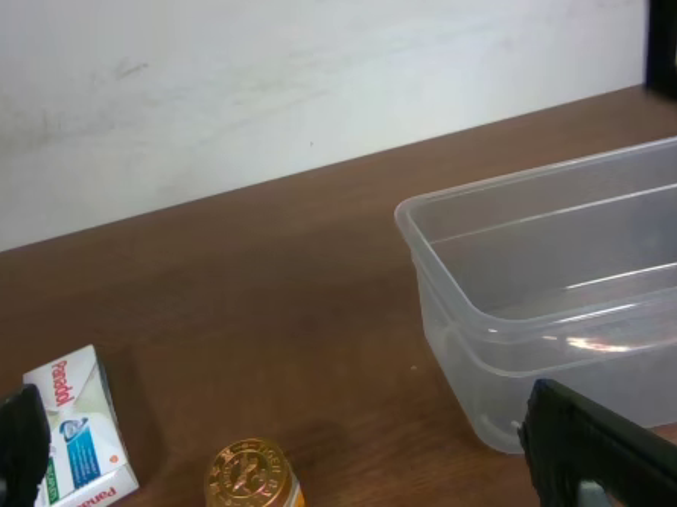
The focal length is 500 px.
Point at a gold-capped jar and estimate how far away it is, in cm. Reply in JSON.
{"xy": [250, 478], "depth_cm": 21.9}
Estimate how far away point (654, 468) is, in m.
0.063
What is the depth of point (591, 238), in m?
0.338
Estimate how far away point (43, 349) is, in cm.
42.0
